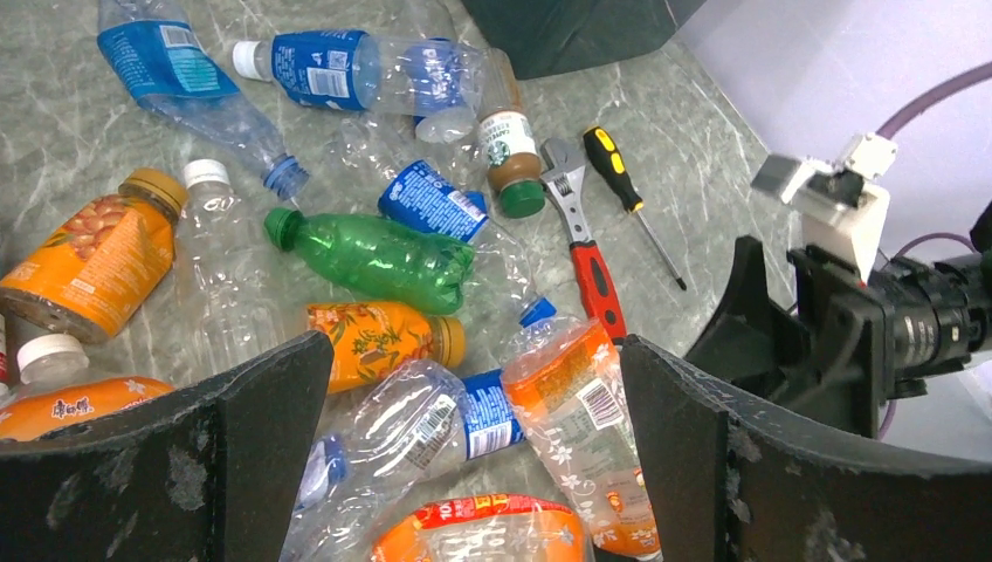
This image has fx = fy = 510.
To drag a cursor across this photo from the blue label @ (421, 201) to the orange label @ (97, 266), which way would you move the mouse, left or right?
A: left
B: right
A: left
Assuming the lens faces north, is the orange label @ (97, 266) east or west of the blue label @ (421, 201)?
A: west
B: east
A: west
